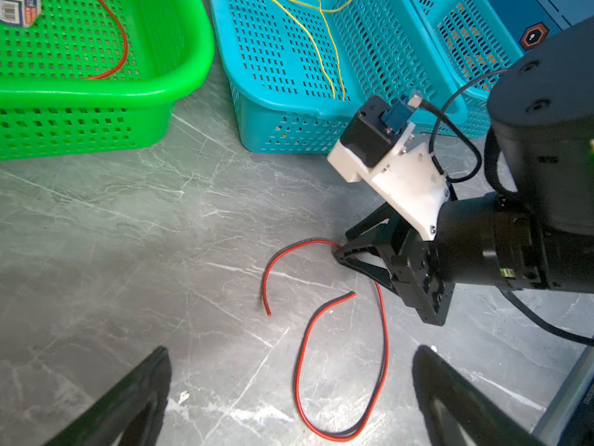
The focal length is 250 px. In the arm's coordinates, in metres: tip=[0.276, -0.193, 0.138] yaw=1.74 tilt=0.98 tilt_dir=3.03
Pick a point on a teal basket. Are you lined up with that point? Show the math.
Teal basket: pixel (380, 54)
Going straight down, the gripper lands at: (235, 355)
Gap right in the image: about 0.154 m
Gap up in the image: about 0.352 m
Image right, in the arm's axes = (cos(yaw), sin(yaw)) = (cos(1.74), sin(1.74)) = (-0.168, 0.986)
Image up, in the arm's axes = (-sin(yaw), cos(yaw)) = (-0.986, -0.168)
Move = gap right * image right + gap up * image up = 0.154 * (-0.168, 0.986) + 0.352 * (-0.986, -0.168) = (-0.373, 0.093) m
New position = tip + move = (0.276, -0.193) + (-0.373, 0.093) = (-0.097, -0.100) m
Length of the move = sqrt((-0.373)^2 + 0.093^2) = 0.384 m
Lined up (within 0.02 m)? 0.384 >= 0.02, so no
